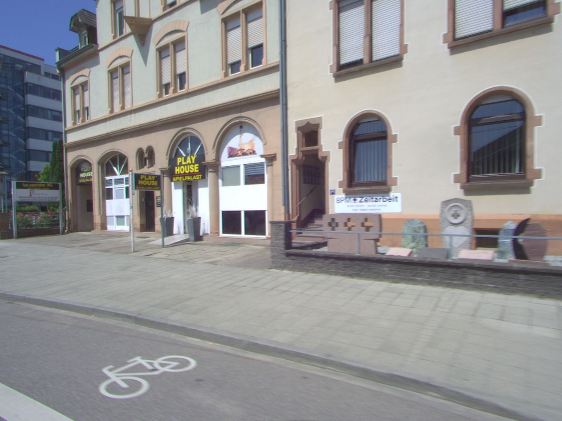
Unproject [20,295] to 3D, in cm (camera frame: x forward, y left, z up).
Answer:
(658, 480, -151)

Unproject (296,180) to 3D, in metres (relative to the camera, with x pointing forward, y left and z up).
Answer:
(11.11, -0.52, 0.94)

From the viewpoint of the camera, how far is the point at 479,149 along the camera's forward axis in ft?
38.4

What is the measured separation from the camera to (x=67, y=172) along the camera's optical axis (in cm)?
2061

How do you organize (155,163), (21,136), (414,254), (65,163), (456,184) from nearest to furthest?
(414,254)
(456,184)
(155,163)
(65,163)
(21,136)

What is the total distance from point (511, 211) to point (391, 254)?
3118mm

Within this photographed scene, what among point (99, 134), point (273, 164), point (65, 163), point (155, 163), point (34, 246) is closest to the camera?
point (273, 164)

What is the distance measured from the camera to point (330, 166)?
33.6 ft

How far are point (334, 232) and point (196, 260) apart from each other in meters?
4.01

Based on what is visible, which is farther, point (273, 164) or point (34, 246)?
point (34, 246)

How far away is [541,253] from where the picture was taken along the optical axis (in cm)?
554

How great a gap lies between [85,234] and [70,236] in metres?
0.68

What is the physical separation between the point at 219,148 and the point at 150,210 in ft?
18.1

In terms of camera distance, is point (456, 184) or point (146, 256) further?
point (146, 256)

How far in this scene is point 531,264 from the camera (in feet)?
18.2

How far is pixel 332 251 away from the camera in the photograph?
7939 mm

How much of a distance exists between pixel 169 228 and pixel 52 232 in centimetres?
1013

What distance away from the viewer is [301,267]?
730 centimetres

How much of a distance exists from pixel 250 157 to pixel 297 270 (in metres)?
6.04

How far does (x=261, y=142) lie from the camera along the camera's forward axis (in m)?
12.1

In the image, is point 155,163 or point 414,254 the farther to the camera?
point 155,163

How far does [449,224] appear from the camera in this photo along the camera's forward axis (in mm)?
7094

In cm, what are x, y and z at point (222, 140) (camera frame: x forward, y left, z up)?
(1312, 220, 254)
